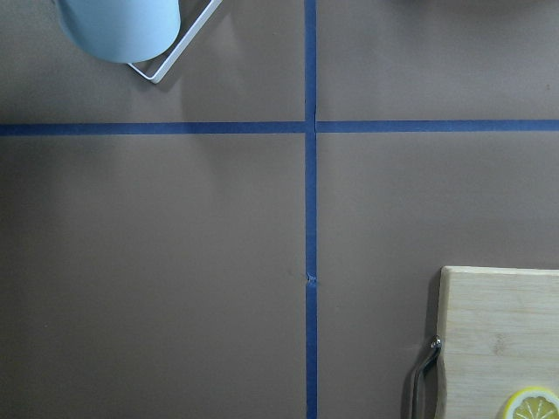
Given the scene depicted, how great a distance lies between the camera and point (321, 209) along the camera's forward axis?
36.0 centimetres

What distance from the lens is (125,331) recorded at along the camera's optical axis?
0.367 meters

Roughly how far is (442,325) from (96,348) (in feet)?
1.015

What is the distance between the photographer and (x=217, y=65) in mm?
352

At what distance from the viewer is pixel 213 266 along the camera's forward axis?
0.363m

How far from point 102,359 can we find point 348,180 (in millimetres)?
274

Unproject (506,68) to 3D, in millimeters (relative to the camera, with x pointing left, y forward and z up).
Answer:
(-196, 351, 125)

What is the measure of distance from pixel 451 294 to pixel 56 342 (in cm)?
35.4

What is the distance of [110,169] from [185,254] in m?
0.100

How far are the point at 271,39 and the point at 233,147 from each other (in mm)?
98

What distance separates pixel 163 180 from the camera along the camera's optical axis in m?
0.359

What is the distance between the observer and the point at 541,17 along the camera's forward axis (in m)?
0.348

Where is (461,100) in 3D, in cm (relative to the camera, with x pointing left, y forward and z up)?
(-15.8, 35.3, 9.7)

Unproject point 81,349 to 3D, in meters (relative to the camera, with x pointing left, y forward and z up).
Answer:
(0.180, 0.368, -0.125)

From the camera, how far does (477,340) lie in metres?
0.351

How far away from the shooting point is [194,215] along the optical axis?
0.361 metres

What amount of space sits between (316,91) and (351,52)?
0.146 feet

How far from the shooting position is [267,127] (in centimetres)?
35.6
